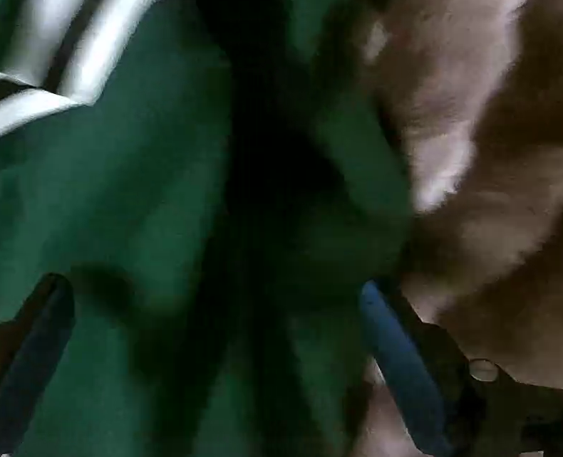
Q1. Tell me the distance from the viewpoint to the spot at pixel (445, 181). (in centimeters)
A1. That's 15.7 centimeters.

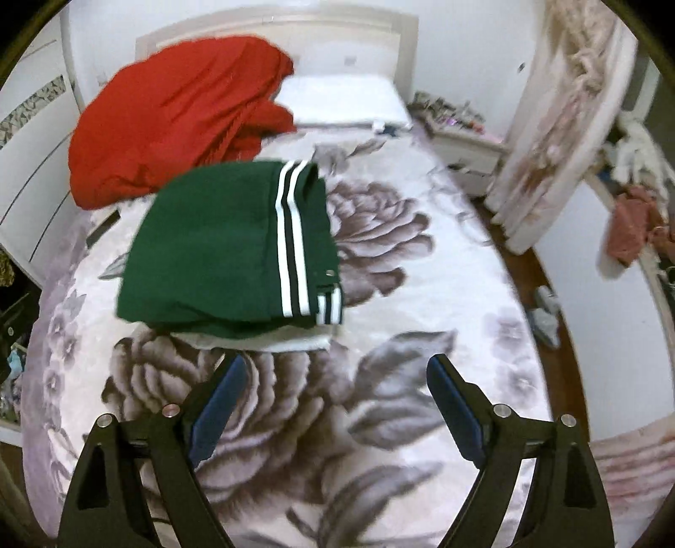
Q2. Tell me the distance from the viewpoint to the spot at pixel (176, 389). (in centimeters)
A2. That's 32.4 centimeters.

